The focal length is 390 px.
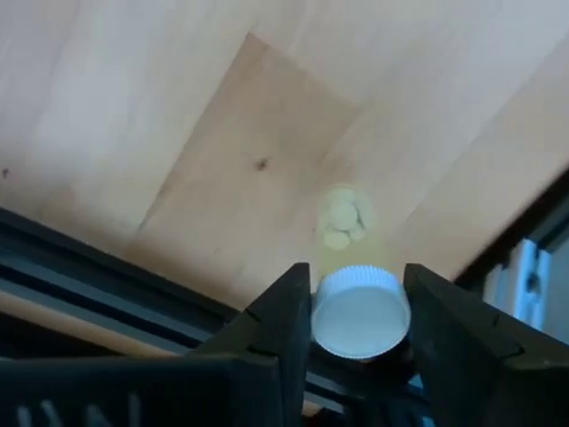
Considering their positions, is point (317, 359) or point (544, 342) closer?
point (544, 342)

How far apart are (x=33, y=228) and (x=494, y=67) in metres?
0.185

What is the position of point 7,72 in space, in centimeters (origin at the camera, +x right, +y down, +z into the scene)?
(-9.0, -4.6, 13.3)

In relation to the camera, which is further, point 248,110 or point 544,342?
point 248,110

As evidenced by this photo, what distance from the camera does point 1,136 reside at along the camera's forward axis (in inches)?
5.62

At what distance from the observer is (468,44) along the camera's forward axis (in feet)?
0.433

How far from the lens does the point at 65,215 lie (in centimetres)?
15.9

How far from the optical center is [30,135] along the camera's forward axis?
14.3cm

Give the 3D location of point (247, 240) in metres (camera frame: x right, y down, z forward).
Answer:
(-0.016, 0.012, 0.169)

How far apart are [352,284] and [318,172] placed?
69 millimetres

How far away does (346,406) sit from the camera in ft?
0.654

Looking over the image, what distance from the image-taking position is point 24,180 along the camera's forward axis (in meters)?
0.151

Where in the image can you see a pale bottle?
[344, 221]

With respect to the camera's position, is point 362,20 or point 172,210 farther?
point 172,210

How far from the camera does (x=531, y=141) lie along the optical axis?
152 mm

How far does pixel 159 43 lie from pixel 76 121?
0.041 metres

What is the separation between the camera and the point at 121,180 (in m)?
0.153

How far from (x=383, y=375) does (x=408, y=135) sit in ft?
0.441
